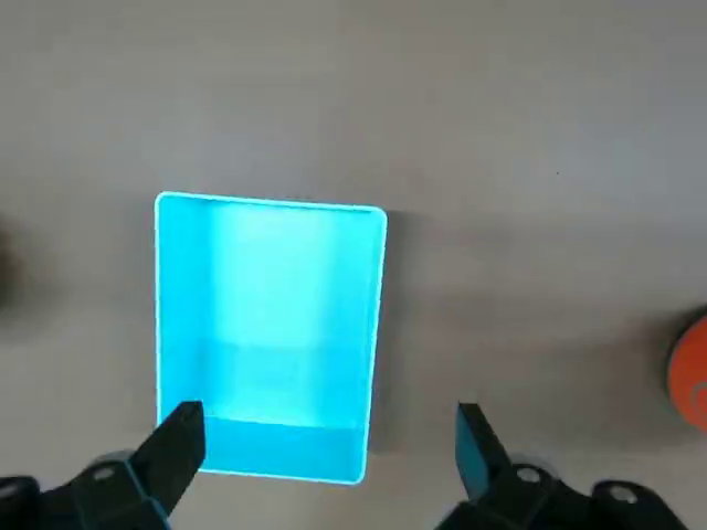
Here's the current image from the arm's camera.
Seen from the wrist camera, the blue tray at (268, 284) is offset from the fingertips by 0.11 m left.
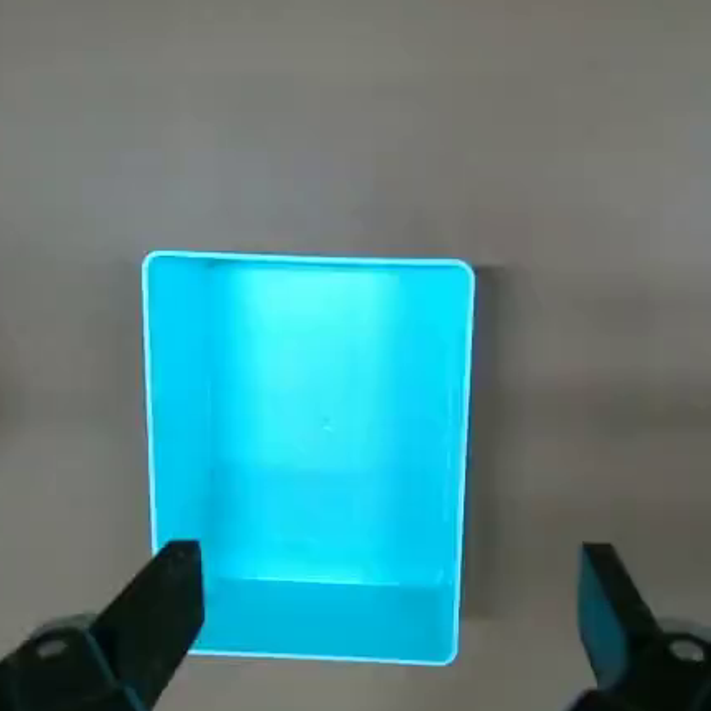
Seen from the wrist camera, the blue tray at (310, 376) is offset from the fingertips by 0.10 m left.
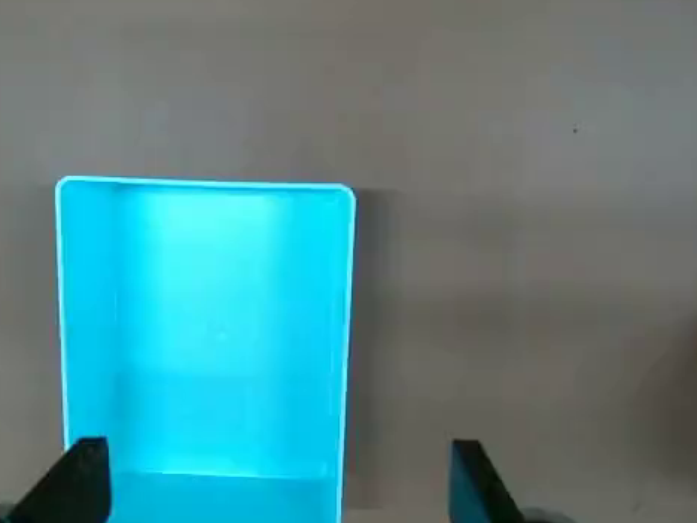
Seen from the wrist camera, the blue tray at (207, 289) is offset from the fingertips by 0.10 m left.
